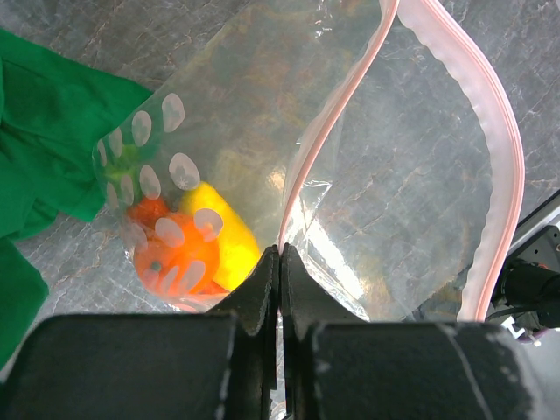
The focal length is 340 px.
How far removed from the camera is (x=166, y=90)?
36.4cm

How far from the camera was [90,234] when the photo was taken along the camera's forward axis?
0.360 metres

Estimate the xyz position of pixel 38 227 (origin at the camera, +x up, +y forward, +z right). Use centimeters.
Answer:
(-1.6, 33.5, -24.3)

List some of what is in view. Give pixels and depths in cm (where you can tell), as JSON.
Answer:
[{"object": "pink zipper", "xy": [499, 131]}, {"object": "zip-top bag", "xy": [394, 201], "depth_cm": 43.7}, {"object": "yellow food", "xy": [223, 232]}, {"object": "orange food", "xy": [166, 258]}]

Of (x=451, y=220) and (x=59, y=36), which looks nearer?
(x=59, y=36)

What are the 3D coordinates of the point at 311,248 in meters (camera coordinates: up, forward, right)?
(-0.045, 0.422, 0.032)

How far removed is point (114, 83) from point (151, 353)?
0.368 meters

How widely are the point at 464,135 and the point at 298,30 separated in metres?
0.253

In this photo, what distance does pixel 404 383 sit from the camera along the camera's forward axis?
0.099ft

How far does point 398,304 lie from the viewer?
0.454 metres

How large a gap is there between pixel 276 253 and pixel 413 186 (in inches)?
13.79

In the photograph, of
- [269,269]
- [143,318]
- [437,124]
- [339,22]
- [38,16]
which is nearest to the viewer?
[143,318]

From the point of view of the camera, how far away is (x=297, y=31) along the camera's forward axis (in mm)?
397

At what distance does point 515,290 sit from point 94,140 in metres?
0.538

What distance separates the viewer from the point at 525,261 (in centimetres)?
48.2

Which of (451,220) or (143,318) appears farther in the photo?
(451,220)

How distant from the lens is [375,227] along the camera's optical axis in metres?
0.435

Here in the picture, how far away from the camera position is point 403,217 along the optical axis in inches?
17.42
